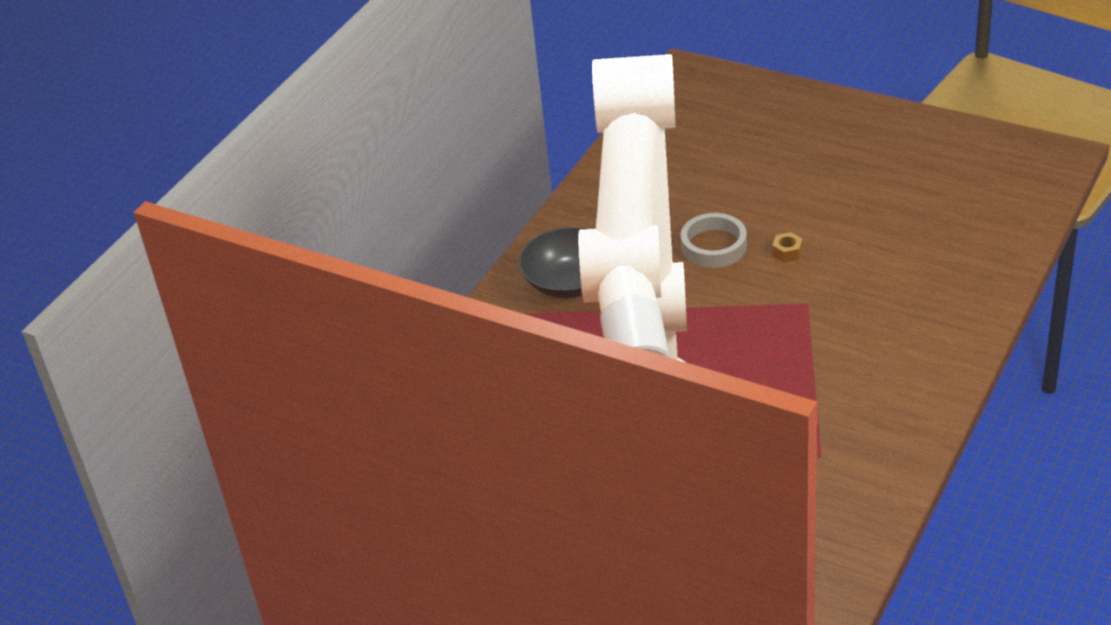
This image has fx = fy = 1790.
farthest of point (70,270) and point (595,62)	Point (70,270).
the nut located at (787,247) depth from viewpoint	2.54 m.
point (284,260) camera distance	1.78 m.
